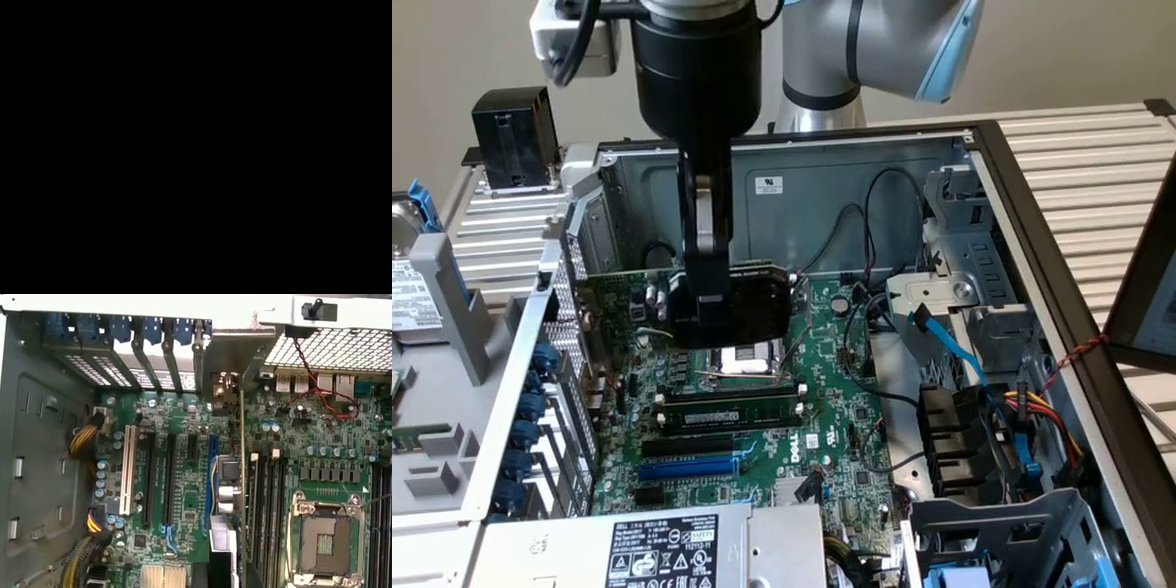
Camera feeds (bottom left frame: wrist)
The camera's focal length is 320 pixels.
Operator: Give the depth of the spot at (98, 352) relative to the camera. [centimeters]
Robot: 22.1
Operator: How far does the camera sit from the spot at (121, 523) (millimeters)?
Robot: 306
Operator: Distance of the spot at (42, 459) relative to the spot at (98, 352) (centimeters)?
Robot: 8.6
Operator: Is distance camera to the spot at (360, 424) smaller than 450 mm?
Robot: yes
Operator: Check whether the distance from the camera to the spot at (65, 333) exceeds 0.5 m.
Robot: no
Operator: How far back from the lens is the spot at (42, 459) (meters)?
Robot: 0.228
